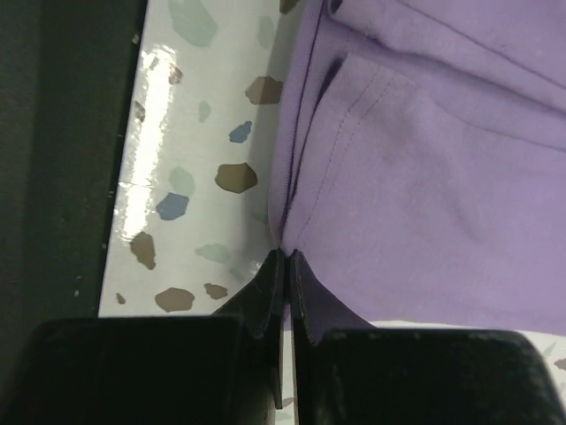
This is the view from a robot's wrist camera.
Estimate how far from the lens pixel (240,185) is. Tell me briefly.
Approximately 162 millimetres.

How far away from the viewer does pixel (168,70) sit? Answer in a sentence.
It's roughly 142 millimetres from the lens.

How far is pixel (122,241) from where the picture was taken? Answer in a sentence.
I'd say 161 millimetres.

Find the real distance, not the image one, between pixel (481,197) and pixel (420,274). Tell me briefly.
51 millimetres or so.

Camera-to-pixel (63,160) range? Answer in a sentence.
Pixel (63,160) sits about 144 millimetres away.

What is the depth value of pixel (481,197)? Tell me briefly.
Close to 181 millimetres.

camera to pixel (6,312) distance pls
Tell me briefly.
Roughly 159 millimetres.

